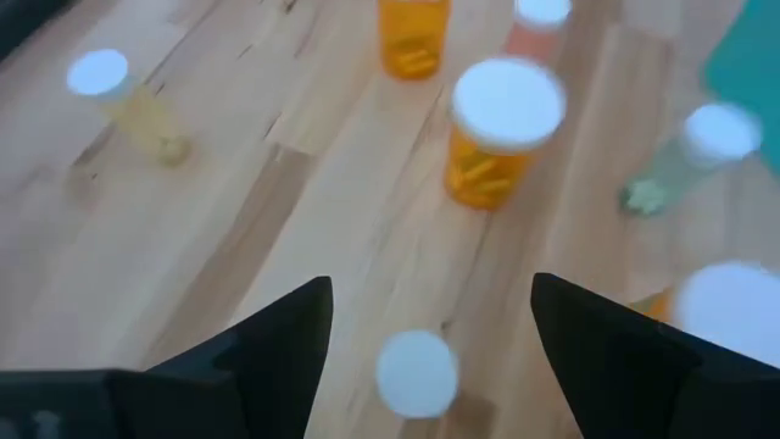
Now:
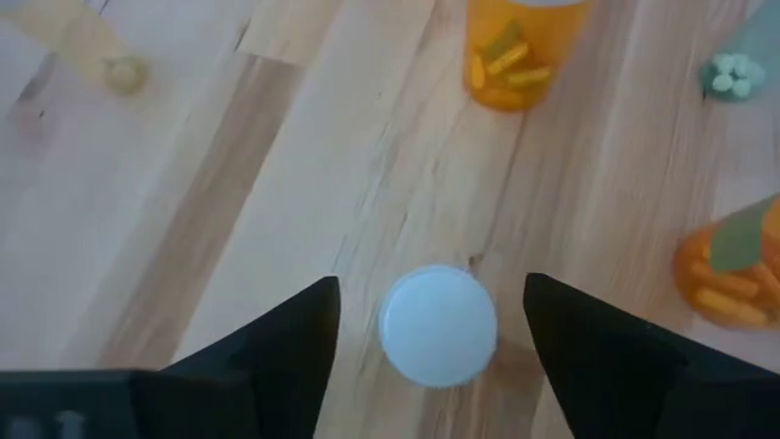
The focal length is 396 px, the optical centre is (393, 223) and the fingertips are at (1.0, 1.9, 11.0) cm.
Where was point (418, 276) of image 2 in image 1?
[401, 337]
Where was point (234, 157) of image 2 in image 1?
[256, 226]
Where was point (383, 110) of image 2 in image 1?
[379, 199]
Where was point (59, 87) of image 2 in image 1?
[111, 155]
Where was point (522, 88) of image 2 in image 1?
[488, 192]
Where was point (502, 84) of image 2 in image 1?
[474, 188]
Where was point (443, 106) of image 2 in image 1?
[427, 200]
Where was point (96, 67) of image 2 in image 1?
[154, 143]
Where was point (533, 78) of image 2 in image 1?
[497, 186]
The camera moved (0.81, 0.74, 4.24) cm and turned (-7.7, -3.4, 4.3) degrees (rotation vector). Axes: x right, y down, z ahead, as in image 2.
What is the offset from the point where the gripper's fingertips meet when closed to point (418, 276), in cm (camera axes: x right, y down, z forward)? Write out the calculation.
In image 1: (401, 337)
Lens distortion: small, but the parallax is too slight for a reliable depth
Depth ≈ 9.2 cm
Right of the camera = (x − centre x) × depth ÷ focal length = (418 − 393) × 9.2 ÷ 396 = 0.6 cm
Down from the camera = (y − centre y) × depth ÷ focal length = (276 − 223) × 9.2 ÷ 396 = 1.2 cm
From the fingertips = (right, down, depth) − fingertips = (0.6, 1.2, 9.2) − (1.0, 1.9, 11.0) = (-0.4, -0.7, -1.8) cm
Is that point where the fingertips would close? maybe
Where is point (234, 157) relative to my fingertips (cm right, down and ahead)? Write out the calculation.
In image 1: (256, 226)
Lens distortion: small
Without the rotation = (256, 226) rotated by (7.7, 3.4, -4.3) degrees = (280, 182)
Disparity in x = 280 − 234 = 46 px
Pixels from centre = 280 − 393 = -113 px
Depth = (focal length × move right − pixels from centre × move ahead) ÷ disparity = (396 × 0.81 − (-113) × 4.24) ÷ 46 = (320.76 − (-479.12)) ÷ 46 = 799.88 ÷ 46 = 17.4 cm
Right of the camera = (x − centre x) × depth ÷ focal length = (234 − 393) × 17.4 ÷ 396 = -7.0 cm
Down from the camera = (y − centre y) × depth ÷ focal length = (157 − 223) × 17.4 ÷ 396 = -2.9 cm
From the fingertips = (right, down, depth) − fingertips = (-7.0, -2.9, 17.4) − (1.0, 1.9, 11.0) = (-8.0, -4.8, 6.4) cm
Is that point where the fingertips would close? no
